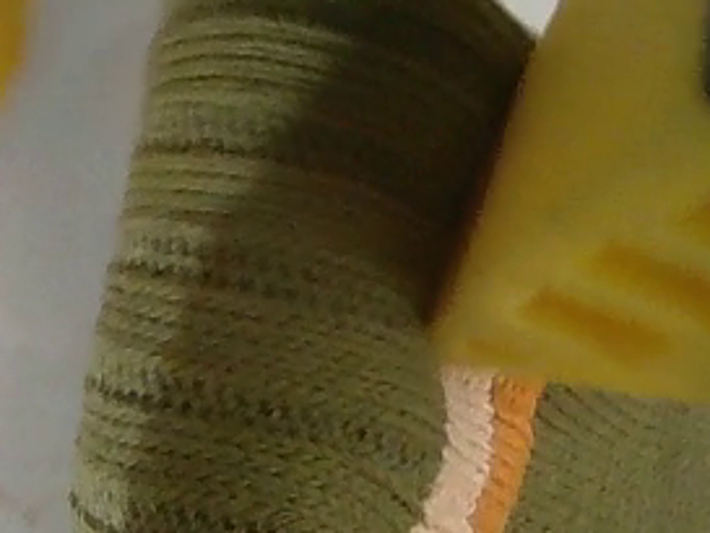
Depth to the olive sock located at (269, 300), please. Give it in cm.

8.3 centimeters.

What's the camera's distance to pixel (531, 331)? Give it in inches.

3.1 inches.

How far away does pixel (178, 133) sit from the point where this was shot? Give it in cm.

9.0 centimeters.

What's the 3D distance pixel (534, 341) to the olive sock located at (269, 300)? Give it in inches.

0.8 inches.

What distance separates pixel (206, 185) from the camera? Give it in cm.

8.6 centimeters.

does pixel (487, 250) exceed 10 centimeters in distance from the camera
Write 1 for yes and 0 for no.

0

